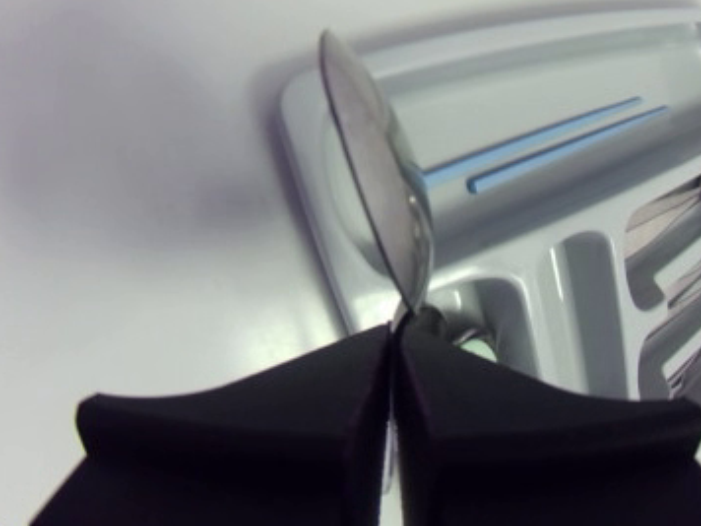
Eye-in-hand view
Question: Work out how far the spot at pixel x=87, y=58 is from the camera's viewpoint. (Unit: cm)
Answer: The range from the camera to the spot at pixel x=87, y=58 is 15.0 cm.

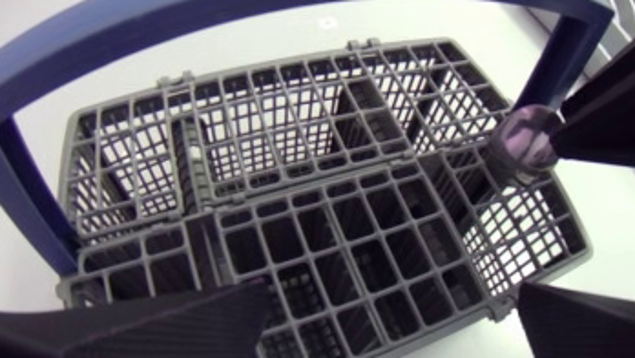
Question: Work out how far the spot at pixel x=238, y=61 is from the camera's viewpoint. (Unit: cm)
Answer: The range from the camera to the spot at pixel x=238, y=61 is 37.0 cm.

